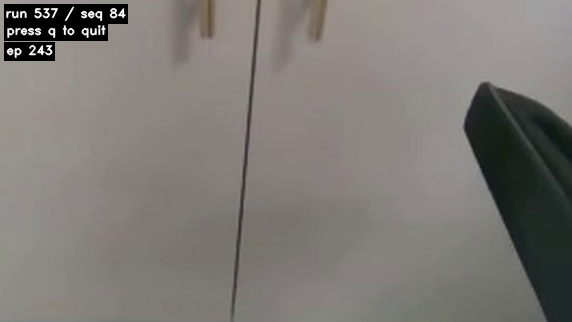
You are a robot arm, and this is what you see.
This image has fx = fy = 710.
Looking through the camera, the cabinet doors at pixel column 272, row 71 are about 52.1 centimetres away.
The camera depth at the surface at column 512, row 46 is 53.5 centimetres.
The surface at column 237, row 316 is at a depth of 75.6 centimetres.
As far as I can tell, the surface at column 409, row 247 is 70.0 centimetres from the camera.
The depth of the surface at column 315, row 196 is 62.8 centimetres.
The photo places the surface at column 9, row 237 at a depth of 62.3 centimetres.
